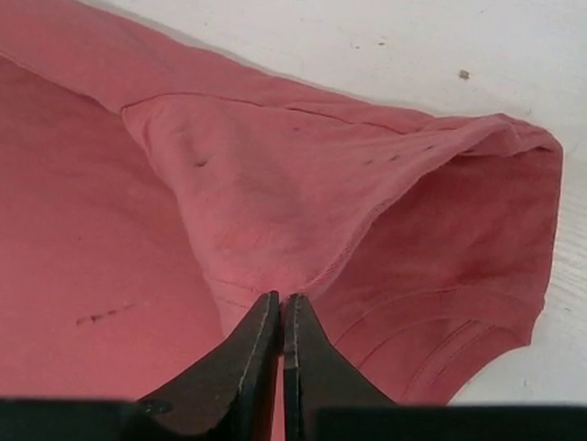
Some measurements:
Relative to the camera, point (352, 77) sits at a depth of 0.35 m.
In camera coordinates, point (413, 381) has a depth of 0.32 m.
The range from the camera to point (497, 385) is 0.31 m.
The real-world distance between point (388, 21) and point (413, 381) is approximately 0.22 m.
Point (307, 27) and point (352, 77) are 0.05 m apart.
